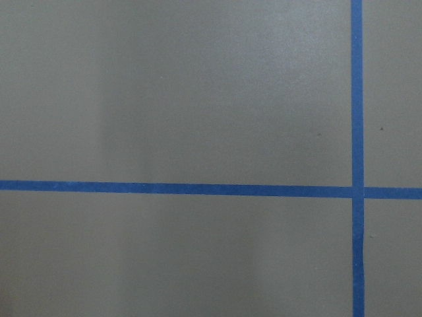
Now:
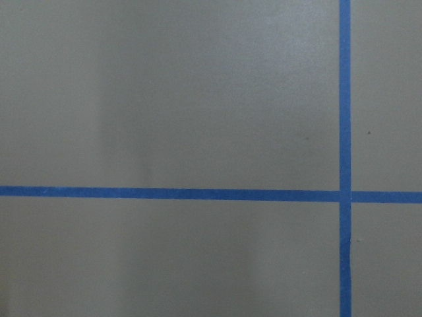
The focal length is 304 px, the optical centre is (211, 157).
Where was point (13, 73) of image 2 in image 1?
[25, 69]
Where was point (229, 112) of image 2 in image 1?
[241, 108]
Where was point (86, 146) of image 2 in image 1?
[96, 141]
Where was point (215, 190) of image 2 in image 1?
[226, 185]
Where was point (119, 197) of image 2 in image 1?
[130, 192]
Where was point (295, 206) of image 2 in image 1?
[306, 202]
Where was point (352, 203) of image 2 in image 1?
[365, 199]
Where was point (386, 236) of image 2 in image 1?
[399, 233]
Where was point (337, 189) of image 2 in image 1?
[350, 185]
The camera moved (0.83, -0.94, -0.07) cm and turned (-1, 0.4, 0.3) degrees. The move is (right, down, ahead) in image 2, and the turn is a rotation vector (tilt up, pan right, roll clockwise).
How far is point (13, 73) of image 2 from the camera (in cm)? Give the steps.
Same point in image 1: (25, 69)
Lens distortion: small
Corrected for the turn = (25, 69) rotated by (1, -0.4, -0.3) degrees = (21, 64)
Parallax in y = 64 - 73 = -9 px, too small to triangulate
Depth by eye ≈ 31.3 cm
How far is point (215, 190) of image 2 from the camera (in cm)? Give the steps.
Same point in image 1: (226, 185)
Lens distortion: small
Corrected for the turn = (226, 185) rotated by (1, -0.4, -0.3) degrees = (224, 180)
Parallax in y = 180 - 190 = -10 px
Pixels from centre = 180 - 157 = 23 px
Depth = (focal length * move down - pixels from centre * move ahead) / parallax = (304 * (-0.94) - 23 * (-0.07)) / (-10) = (-285.76 - (-1.61)) / (-10) = -284.15 / (-10) = 28.4 cm
